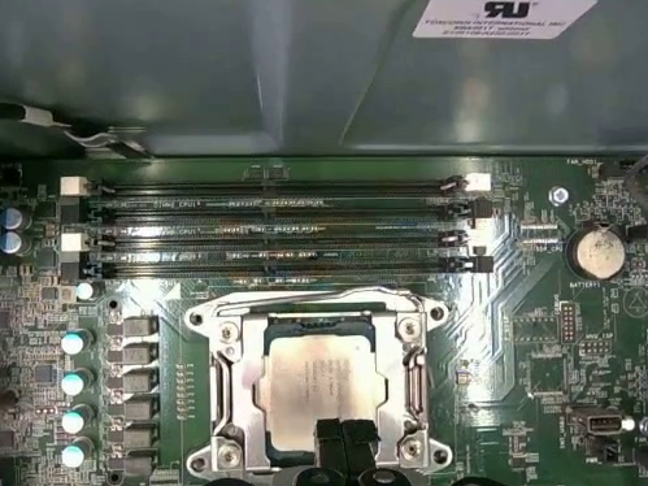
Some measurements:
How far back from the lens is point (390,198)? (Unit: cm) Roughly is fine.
20 cm
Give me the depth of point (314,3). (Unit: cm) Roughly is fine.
9 cm
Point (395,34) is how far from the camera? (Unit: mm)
105 mm
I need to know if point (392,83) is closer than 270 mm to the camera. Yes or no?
yes
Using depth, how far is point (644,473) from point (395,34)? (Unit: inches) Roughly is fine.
8 in
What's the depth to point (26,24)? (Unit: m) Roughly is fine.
0.10 m
